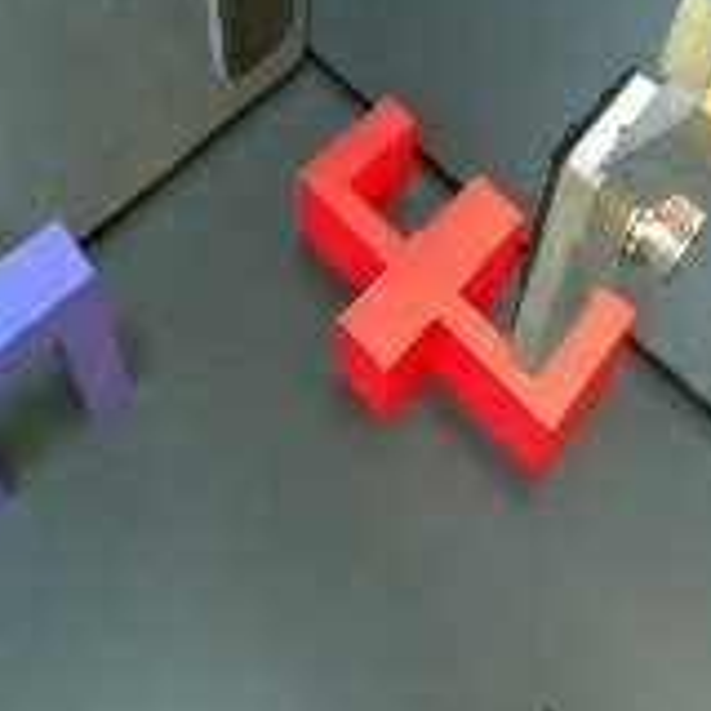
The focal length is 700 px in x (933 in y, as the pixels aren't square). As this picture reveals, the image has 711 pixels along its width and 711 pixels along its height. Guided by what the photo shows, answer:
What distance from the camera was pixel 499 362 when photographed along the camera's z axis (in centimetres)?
30.4

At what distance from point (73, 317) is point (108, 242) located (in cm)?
9.9

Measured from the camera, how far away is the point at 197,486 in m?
0.308

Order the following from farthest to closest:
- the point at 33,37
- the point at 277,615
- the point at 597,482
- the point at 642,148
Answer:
the point at 33,37
the point at 597,482
the point at 277,615
the point at 642,148

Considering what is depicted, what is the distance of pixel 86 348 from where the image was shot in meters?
0.292

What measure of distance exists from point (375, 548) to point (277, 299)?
0.111m

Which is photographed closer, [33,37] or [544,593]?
[544,593]

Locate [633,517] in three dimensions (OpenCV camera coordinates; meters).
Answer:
(0.120, 0.053, 0.307)

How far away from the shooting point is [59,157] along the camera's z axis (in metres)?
0.349

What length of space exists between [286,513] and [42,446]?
115mm

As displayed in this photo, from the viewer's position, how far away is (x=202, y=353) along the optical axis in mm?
339

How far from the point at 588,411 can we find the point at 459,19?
0.174 meters

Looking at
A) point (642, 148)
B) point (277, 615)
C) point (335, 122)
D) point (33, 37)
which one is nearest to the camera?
point (642, 148)

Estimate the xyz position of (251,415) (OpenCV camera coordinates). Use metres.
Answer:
(-0.049, 0.021, 0.325)

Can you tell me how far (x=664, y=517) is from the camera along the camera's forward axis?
1.006 ft

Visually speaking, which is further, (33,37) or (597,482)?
(33,37)

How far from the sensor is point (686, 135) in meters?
0.100

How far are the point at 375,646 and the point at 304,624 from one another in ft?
0.095

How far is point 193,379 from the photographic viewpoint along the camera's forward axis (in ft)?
1.089

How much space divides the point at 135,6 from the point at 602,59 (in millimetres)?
244

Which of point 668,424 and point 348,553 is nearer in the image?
point 348,553

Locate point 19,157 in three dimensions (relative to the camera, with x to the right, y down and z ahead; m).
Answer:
(-0.168, -0.074, 0.338)

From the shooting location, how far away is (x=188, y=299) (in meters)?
0.353
